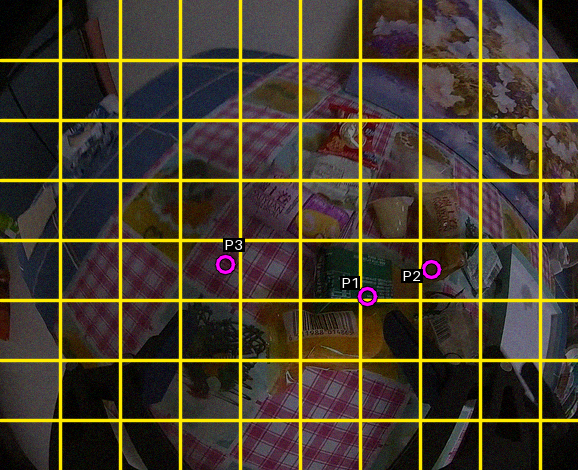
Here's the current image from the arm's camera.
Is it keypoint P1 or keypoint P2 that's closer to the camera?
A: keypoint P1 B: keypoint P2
A
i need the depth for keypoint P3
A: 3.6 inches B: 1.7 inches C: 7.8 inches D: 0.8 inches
C
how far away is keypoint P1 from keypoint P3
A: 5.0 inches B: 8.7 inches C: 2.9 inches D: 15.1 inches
A
